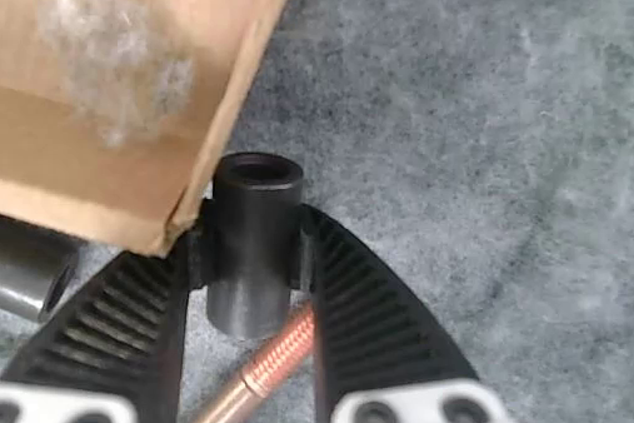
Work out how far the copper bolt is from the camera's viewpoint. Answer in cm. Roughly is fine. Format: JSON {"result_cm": 13}
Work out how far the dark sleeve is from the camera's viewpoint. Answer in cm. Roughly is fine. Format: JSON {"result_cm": 11}
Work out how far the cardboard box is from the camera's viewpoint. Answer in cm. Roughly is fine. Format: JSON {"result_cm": 10}
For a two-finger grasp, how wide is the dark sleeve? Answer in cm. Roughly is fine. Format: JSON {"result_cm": 2}
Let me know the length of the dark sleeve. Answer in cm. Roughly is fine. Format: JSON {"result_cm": 4}
